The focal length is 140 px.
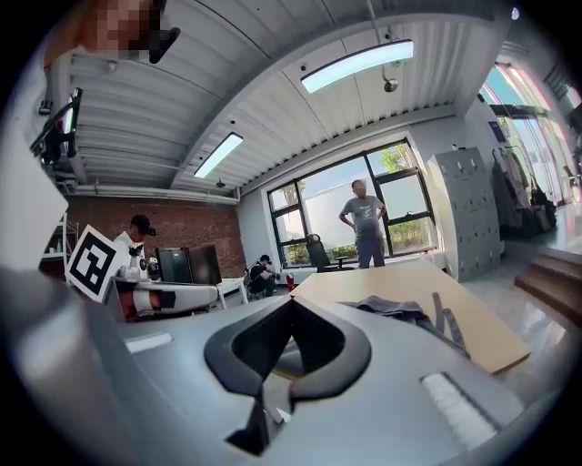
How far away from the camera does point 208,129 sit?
128.6 centimetres

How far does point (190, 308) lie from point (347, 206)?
2053mm

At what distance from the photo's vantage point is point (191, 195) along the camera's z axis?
2.46 metres

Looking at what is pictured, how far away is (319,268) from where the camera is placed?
6.812 ft

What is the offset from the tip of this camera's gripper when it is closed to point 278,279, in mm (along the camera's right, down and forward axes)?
(-356, 980, 2628)

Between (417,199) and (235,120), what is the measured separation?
3.21 meters

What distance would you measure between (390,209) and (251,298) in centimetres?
335.1

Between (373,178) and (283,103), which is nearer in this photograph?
(283,103)

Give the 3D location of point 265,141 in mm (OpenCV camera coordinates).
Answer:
(-532, -1520, 2069)

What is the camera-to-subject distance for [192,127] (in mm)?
1311

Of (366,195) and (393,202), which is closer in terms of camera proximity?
(366,195)

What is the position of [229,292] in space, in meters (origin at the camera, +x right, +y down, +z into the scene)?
(-1.717, 1.609, 3.142)

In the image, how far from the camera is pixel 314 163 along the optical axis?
102.98 inches

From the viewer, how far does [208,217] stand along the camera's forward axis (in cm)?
308.8

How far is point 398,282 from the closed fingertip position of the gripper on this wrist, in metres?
0.84

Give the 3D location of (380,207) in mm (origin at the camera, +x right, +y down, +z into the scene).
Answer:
(1211, -321, 1769)

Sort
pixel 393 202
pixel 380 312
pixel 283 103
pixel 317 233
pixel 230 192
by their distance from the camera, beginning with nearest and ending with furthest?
pixel 380 312, pixel 283 103, pixel 393 202, pixel 317 233, pixel 230 192

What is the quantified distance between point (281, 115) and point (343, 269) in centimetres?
254.1

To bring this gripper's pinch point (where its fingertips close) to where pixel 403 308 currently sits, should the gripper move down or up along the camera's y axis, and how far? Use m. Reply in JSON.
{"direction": "down", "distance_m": 0.249}

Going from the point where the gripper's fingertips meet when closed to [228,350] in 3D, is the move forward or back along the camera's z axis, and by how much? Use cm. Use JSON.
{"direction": "back", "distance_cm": 5.5}

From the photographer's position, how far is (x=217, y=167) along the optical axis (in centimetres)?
238.9

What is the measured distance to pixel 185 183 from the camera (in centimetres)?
248.6

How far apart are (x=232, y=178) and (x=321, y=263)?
277.7 cm

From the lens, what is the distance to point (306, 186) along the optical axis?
310.7cm

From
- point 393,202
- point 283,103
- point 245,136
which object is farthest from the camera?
point 393,202

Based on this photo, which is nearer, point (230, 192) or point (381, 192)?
point (381, 192)

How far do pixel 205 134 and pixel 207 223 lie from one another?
2264mm
